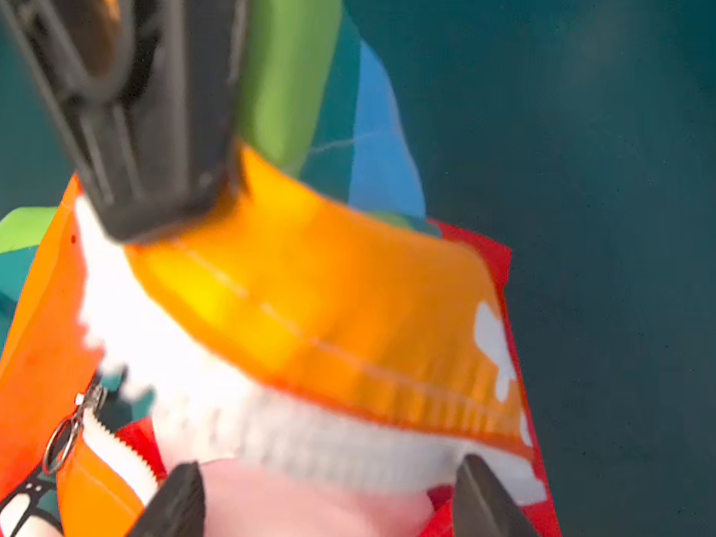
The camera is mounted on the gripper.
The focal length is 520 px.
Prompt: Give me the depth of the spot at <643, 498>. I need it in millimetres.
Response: 308 mm

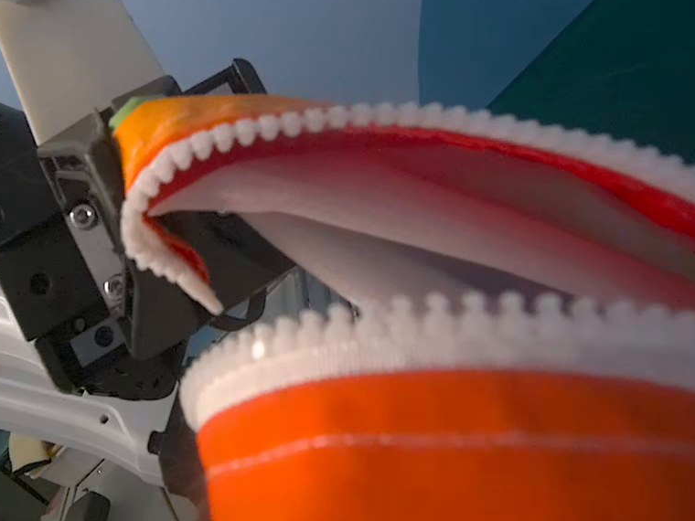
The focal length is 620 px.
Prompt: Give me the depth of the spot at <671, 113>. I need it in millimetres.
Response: 457 mm

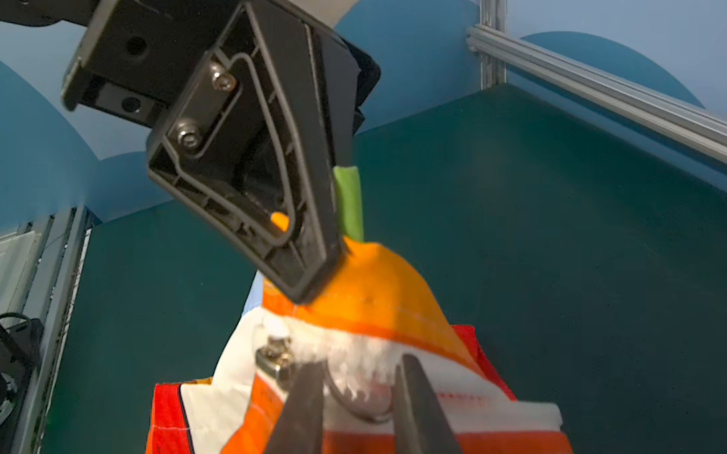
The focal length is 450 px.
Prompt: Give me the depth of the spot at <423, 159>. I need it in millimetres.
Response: 663 mm

